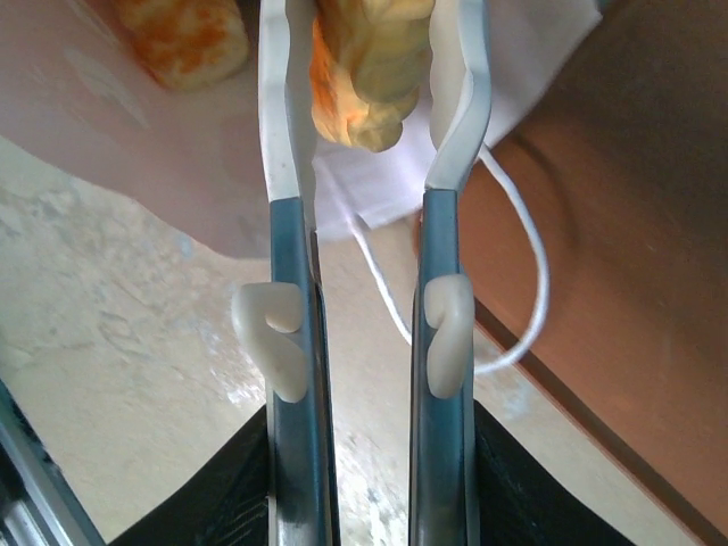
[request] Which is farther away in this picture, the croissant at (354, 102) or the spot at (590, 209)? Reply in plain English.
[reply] As for the croissant at (354, 102) and the spot at (590, 209), the farther away is the spot at (590, 209).
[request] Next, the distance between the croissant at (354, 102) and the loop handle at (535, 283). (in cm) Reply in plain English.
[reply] Taking depth into account, the croissant at (354, 102) and the loop handle at (535, 283) are 13.3 centimeters apart.
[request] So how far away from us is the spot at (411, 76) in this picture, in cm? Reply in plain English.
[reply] The estimated depth of the spot at (411, 76) from the camera is 14.0 centimeters.
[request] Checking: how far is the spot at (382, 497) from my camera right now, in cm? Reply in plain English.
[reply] The distance from the camera to the spot at (382, 497) comes out to 23.8 centimeters.
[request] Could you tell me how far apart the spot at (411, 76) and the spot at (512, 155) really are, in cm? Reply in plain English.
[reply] Going straight from the spot at (411, 76) to the spot at (512, 155) covers 11.1 centimeters.
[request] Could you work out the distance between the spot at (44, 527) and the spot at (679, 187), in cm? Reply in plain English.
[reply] Going straight from the spot at (44, 527) to the spot at (679, 187) covers 43.8 centimeters.
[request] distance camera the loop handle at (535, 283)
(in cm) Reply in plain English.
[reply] The estimated depth of the loop handle at (535, 283) from the camera is 22.3 centimeters.
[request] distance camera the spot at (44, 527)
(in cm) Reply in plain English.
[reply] Measured from the camera, the spot at (44, 527) is 30.5 centimeters away.
